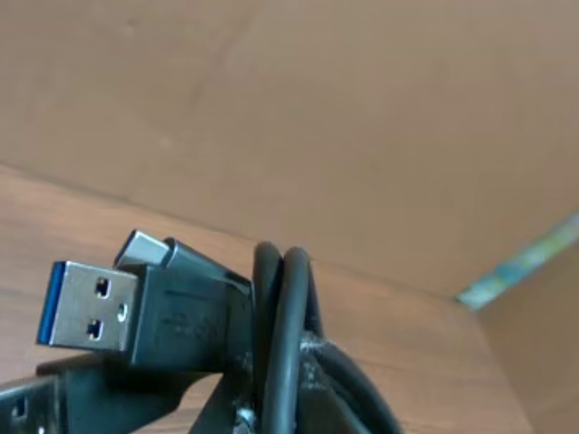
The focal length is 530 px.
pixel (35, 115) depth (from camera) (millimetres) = 560
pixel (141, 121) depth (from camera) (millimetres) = 593
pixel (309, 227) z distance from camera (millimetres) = 785
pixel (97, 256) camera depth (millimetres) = 593
